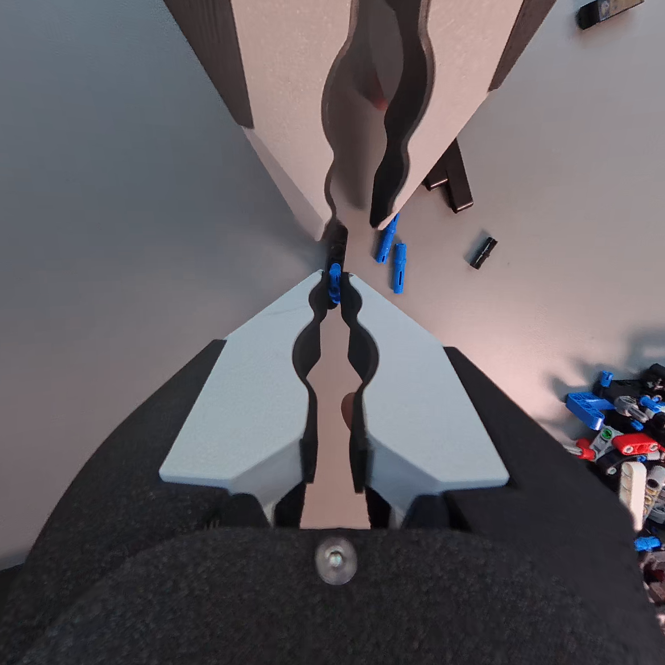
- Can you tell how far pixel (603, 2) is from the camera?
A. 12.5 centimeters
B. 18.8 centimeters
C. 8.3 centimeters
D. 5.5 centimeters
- A.
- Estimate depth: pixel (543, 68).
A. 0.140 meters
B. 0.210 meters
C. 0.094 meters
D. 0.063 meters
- A.
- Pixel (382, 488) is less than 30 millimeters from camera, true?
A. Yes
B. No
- B.
